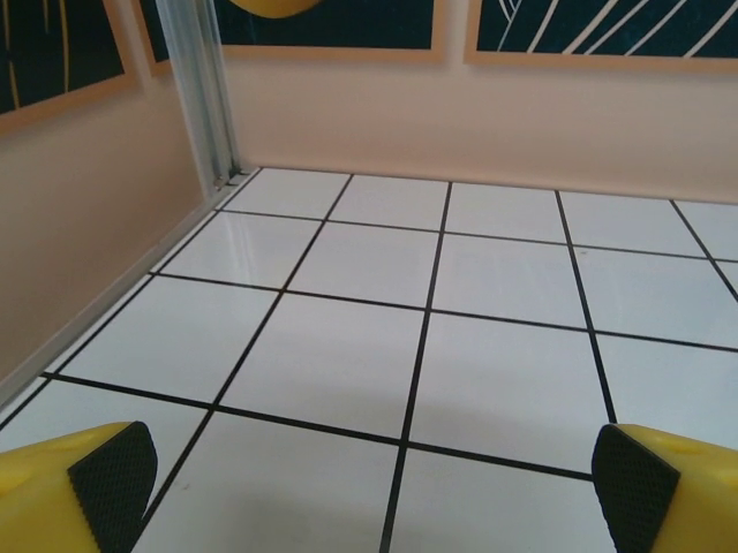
How far off is the metal post located at (205, 93) from the spot at pixel (264, 249)? Report lengths in millimeters.

226 millimetres

Is the metal post located at (205, 93) in excess of 700 millimetres from the lens?

No

the depth at the spot at pixel (152, 128)? Report lengths in millimeters.

430 millimetres

If I'm looking through this camera, how far away is the spot at pixel (53, 191)? Report lengths in millimeters.

330 millimetres

Of the two, the spot at pixel (330, 517) and the spot at pixel (264, 249), which is closest to the camera?

The spot at pixel (330, 517)

depth from camera for the spot at pixel (126, 204)
Report lengths in millimeters.

399 millimetres

How much further from the lens than the spot at pixel (80, 457) is the spot at pixel (489, 184)? Report lengths in millimeters.

373 millimetres

